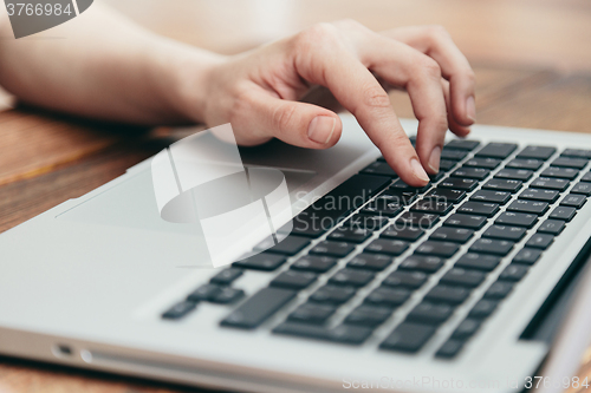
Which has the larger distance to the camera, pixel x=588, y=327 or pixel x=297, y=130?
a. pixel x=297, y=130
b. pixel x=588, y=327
a.
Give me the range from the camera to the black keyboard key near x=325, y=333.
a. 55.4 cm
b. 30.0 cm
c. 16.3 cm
b.
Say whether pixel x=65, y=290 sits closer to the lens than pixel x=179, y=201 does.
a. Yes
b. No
a.
